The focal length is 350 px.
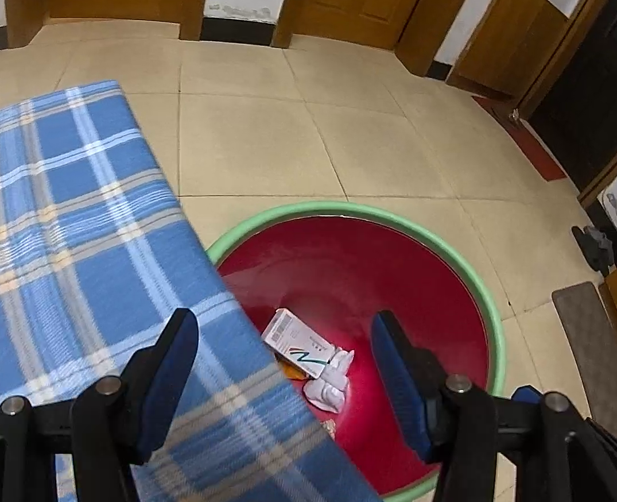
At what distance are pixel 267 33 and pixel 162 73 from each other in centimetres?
59.3

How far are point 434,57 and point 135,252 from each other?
215.3 cm

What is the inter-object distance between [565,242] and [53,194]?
6.218ft

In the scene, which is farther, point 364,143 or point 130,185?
point 364,143

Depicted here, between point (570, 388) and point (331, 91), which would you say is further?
point (331, 91)

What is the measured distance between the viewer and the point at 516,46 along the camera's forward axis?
5.708 feet

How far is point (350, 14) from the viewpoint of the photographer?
66.05 inches

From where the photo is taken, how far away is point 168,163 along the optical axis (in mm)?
943

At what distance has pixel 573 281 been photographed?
125.9 cm

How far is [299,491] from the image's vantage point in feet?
0.476

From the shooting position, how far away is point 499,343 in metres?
0.243

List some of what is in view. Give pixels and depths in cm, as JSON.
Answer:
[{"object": "blue plaid cloth", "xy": [62, 219], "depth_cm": 18.0}, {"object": "white tissue wad", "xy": [330, 376], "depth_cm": 42.6}, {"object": "white medicine box", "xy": [297, 343], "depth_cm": 41.8}]

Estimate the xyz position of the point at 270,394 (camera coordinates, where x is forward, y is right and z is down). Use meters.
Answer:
(0.169, -0.019, 0.074)

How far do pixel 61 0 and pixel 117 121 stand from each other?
1.834 meters

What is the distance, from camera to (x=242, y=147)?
1.067m

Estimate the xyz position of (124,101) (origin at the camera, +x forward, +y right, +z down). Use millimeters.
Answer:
(253, -158, -127)

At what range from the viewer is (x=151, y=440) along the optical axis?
0.066m
